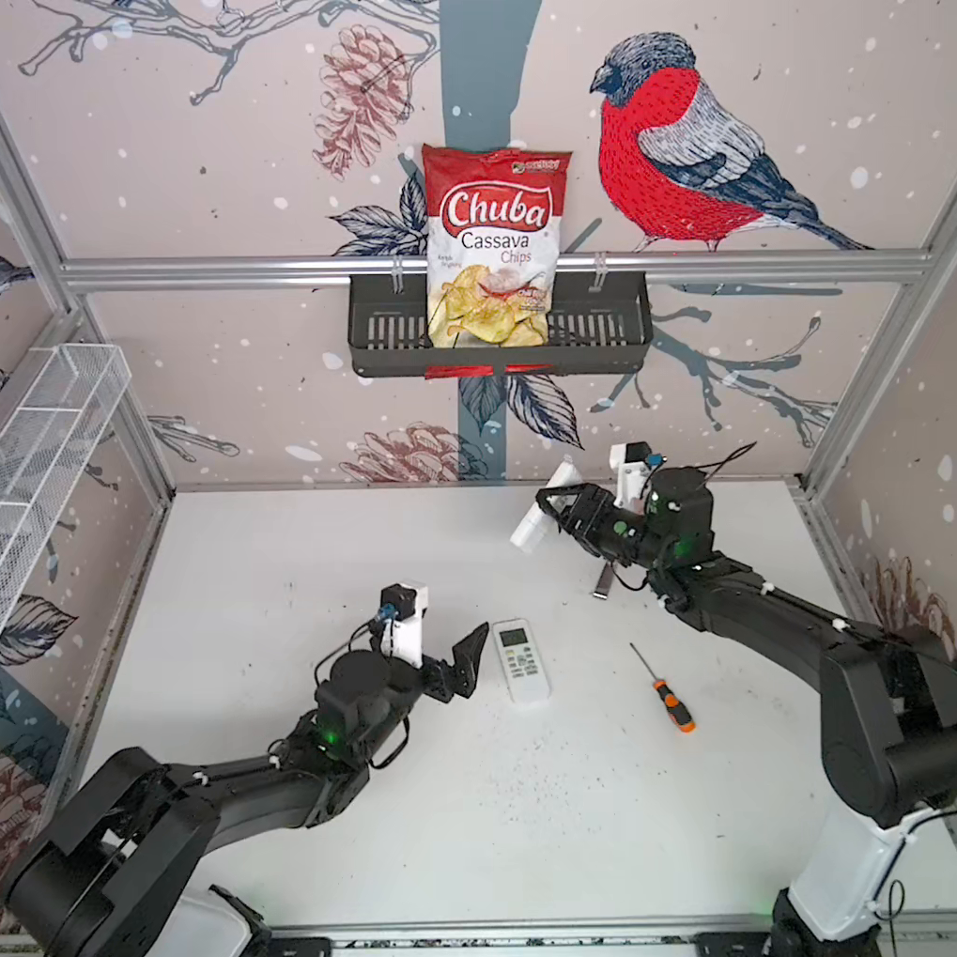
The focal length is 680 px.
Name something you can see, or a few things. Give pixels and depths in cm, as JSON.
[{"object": "orange black screwdriver", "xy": [678, 715], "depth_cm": 92.3}, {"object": "black wire basket shelf", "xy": [602, 324], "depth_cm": 96.5}, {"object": "red cassava chips bag", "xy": [494, 218], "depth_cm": 84.3}]
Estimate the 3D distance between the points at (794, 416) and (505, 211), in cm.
65.2
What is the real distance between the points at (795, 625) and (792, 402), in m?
0.708
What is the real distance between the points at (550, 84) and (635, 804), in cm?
89.3
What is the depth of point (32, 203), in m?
0.868
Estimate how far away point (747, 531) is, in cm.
118.0
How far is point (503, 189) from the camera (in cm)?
83.1
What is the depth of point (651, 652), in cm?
100.8
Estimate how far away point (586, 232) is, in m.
0.949
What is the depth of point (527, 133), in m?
0.858
